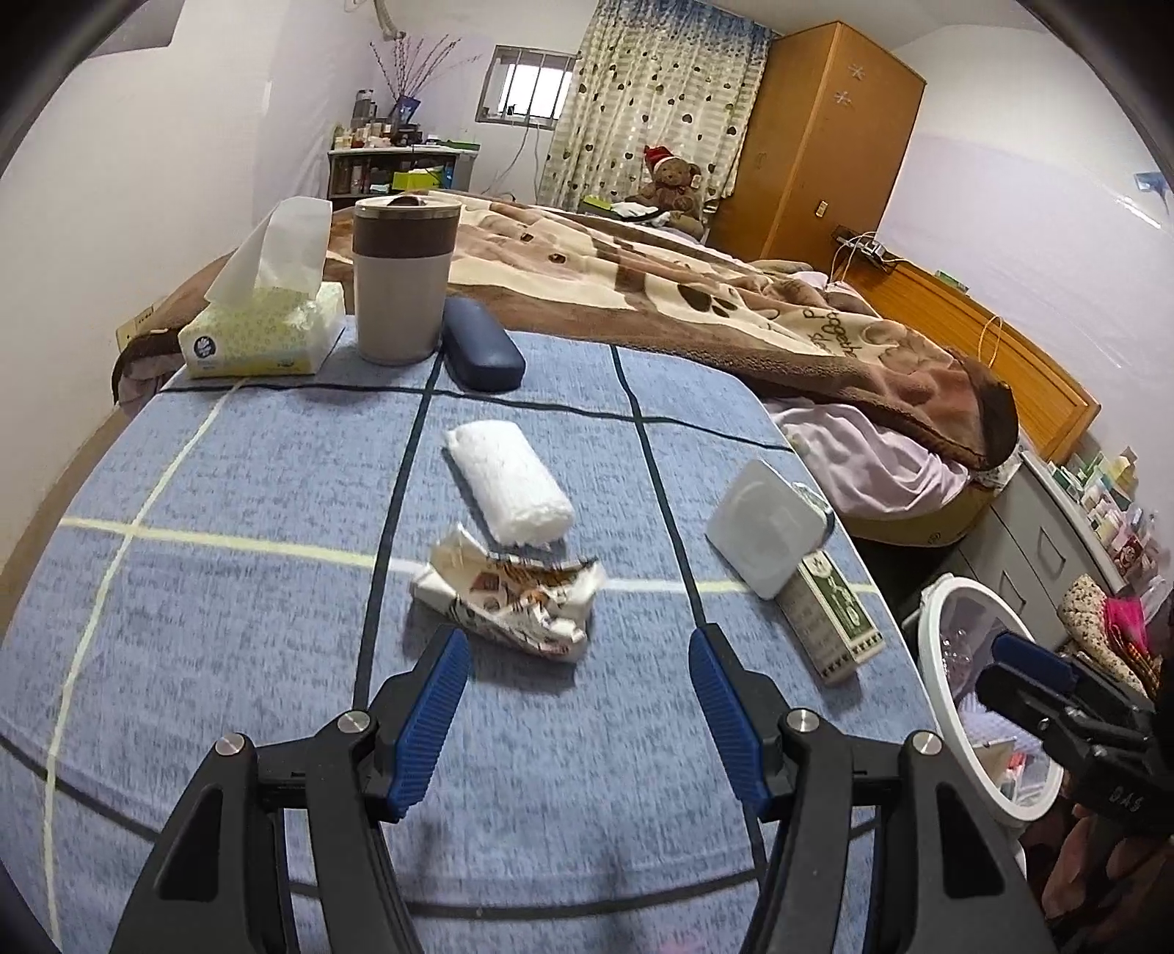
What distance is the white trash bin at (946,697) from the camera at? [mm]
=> roughly 211 mm
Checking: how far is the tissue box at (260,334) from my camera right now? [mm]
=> roughly 264 mm
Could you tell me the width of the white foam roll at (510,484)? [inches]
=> roughly 1.7 in
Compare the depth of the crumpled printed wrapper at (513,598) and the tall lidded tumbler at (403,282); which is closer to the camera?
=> the crumpled printed wrapper
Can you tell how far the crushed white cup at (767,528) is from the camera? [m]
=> roughly 0.240 m
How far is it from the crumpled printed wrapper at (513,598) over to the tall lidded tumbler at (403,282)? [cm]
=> roughly 26.0 cm
